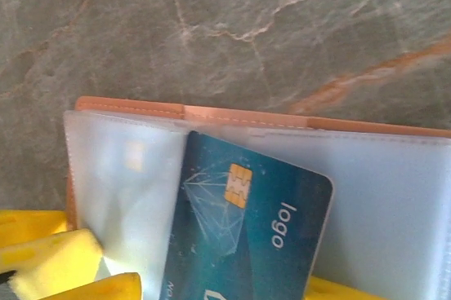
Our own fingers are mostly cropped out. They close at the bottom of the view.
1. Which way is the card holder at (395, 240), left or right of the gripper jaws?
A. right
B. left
A
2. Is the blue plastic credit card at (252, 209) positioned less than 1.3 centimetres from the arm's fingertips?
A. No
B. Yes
A
